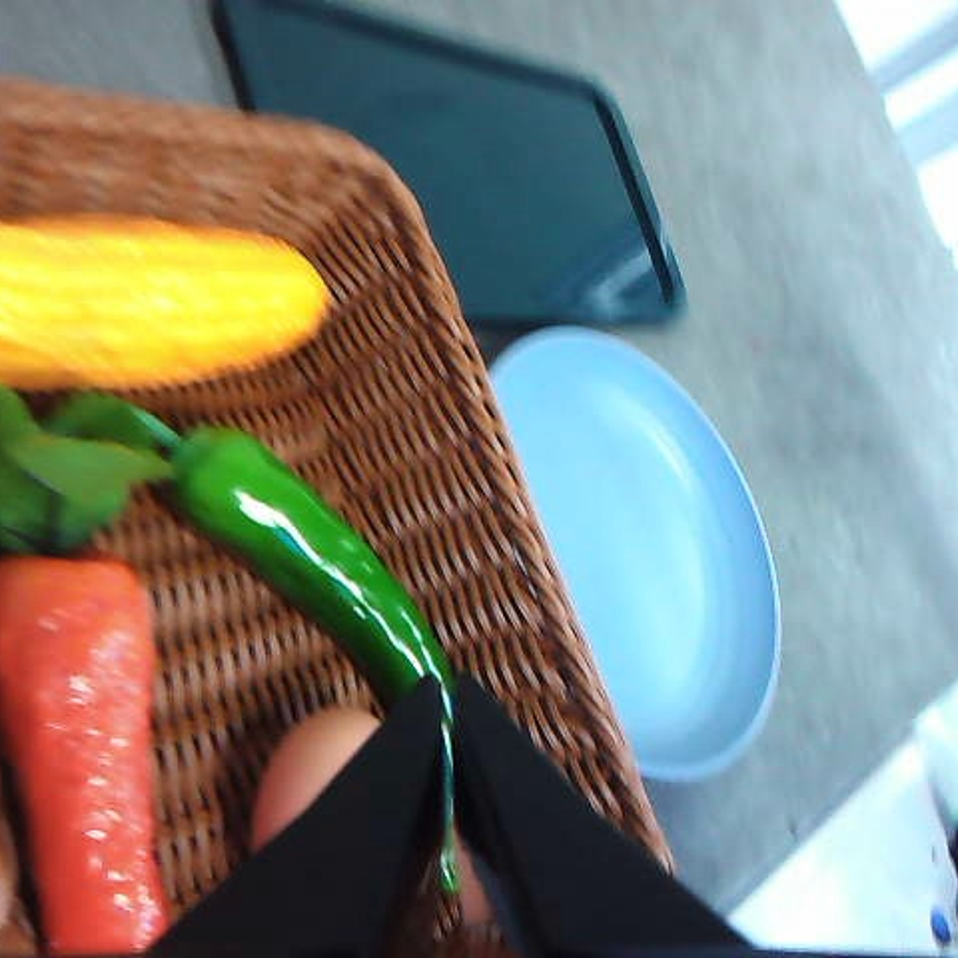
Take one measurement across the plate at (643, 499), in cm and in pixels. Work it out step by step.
True span ~ 21.0 cm
Edges: (576, 328), (740, 752)
Apparent span = sqrt((740 - 576)**2 + (752 - 328)**2) = 455 px
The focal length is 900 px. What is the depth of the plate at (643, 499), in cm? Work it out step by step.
Depth = focal length * true span / apparent span = 900 * 21.0 / 455 = 41.5 cm
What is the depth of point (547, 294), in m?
0.451
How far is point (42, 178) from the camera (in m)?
0.253
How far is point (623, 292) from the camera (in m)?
0.498
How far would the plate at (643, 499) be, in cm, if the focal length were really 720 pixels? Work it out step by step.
Depth = focal length * true span / apparent span = 720 * 21.0 / 455 = 33.2 cm
